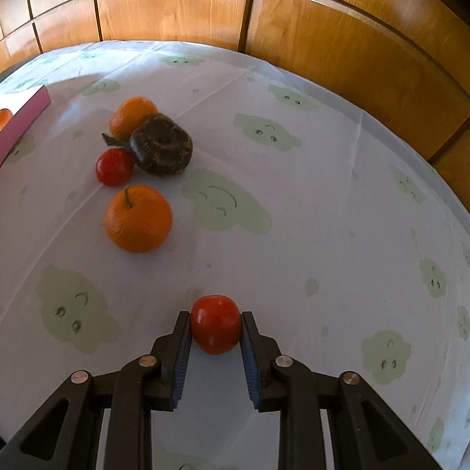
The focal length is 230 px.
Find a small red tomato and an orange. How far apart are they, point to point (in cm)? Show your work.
Small red tomato: pixel (216, 325), depth ~ 10.4 cm
Orange: pixel (138, 215), depth ~ 11.0 cm
Offset across the image ~ 6.7 cm
Depth offset = 11.0 - 10.4 = 0.6 cm
Straight-line distance = sqrt(offset across the image**2 + depth offset**2) = sqrt(6.7**2 + 0.6**2) = 6.7 cm
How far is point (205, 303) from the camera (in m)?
0.111
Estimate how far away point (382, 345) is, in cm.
13.1
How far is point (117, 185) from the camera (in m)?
0.144
